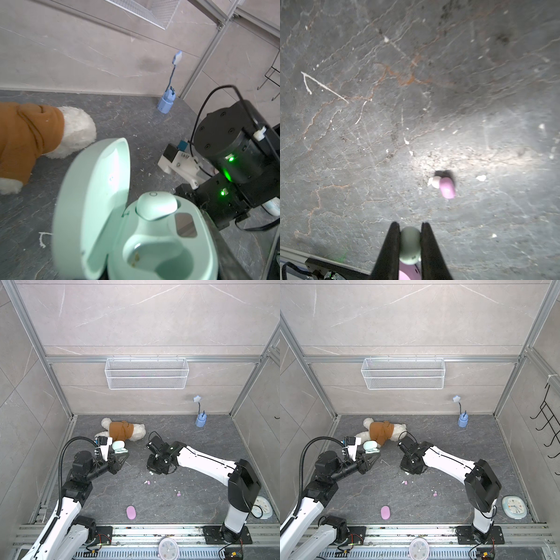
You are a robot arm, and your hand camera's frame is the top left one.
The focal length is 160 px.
Prompt: how far away is the mint charging case seen at (153, 233) from the camera in this shot
Response: It's roughly 0.068 metres from the lens.

Prompt: What's the range from the camera to pixel (2, 60)?
Response: 0.452 metres or so.

Prompt: Give me the depth of the seated earbud seen at (156, 205).
Response: The depth is 0.078 metres.

Prompt: Give me the direct distance from the seated earbud seen at (156, 205) to the mint charging case seen at (153, 233).
Response: That's roughly 0.013 metres.

